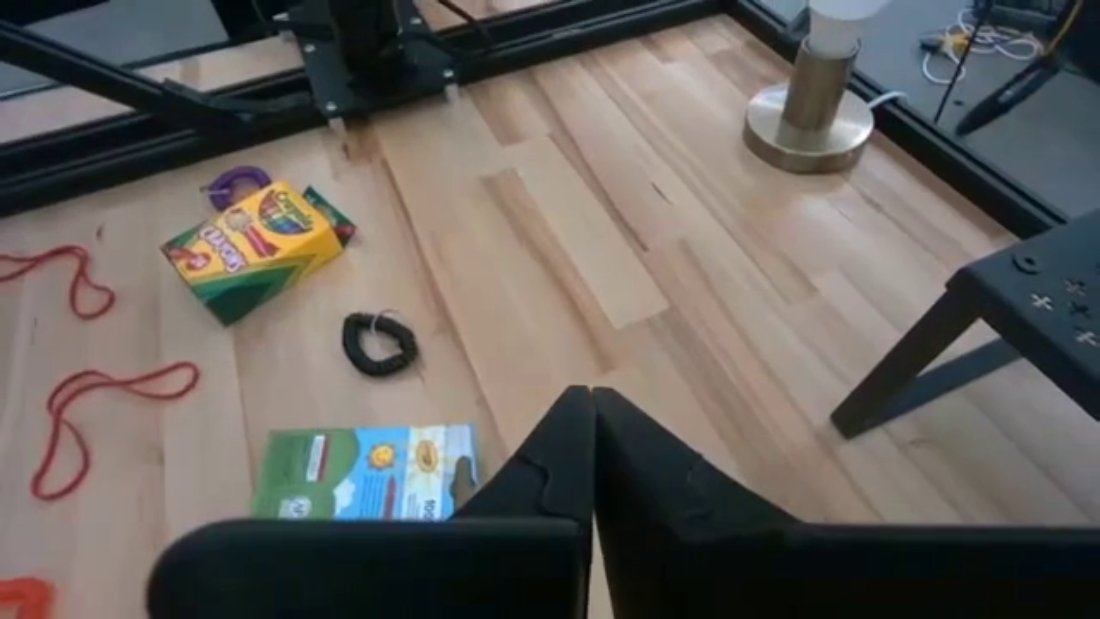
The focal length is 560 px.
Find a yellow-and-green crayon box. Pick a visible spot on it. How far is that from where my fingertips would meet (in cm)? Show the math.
Where the fingertips would meet: pixel (599, 407), depth ≈ 10.9 cm
Yellow-and-green crayon box: pixel (243, 257), depth ≈ 37.4 cm
Forward = object depth - fingertip depth = 37.4 - 10.9 = 26.5 cm
Right of the fingertips ≈ -21.5 cm
Down from the fingertips ≈ -5.6 cm
Distance = sqrt(forward^2 + right^2 + down^2) = sqrt(26.5^2 + (-21.5)^2 + (-5.6)^2) = 34.6 cm
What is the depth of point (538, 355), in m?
0.350
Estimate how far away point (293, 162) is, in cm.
47.2
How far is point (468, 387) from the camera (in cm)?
33.9
